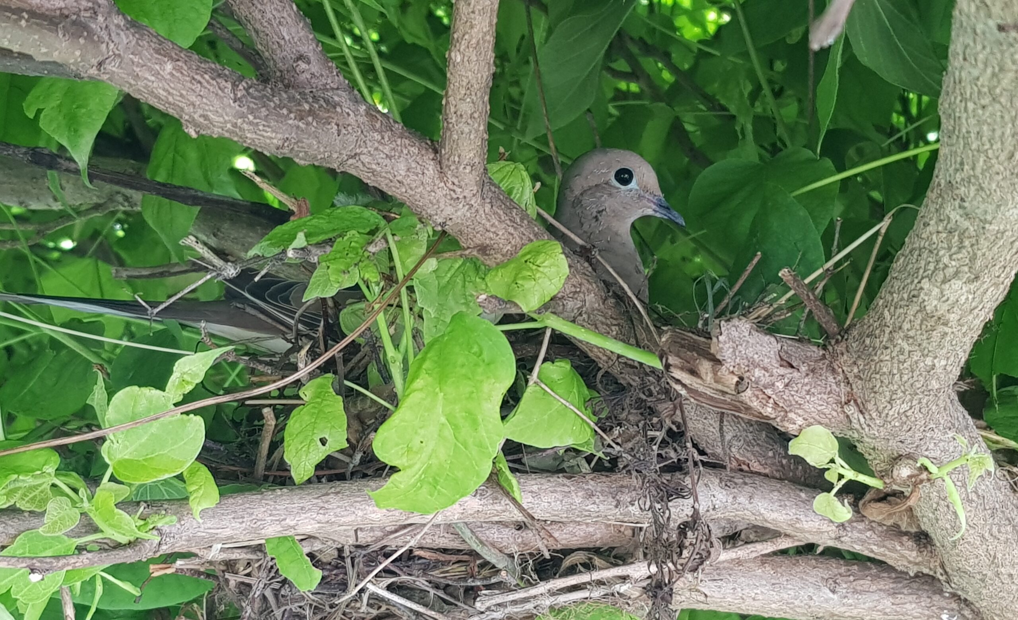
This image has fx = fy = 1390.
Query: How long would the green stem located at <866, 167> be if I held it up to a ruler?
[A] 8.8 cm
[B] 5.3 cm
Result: [B]
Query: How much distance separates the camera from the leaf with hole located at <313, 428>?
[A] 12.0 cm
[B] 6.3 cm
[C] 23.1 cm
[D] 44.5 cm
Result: [D]
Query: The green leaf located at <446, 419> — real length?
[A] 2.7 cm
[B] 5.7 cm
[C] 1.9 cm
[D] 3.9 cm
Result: [B]
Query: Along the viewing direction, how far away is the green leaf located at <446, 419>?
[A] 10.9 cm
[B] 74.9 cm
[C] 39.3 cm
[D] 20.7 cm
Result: [C]
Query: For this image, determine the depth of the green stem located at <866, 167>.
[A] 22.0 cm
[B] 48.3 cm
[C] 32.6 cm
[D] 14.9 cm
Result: [B]
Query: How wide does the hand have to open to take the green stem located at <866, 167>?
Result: 0.2 cm.
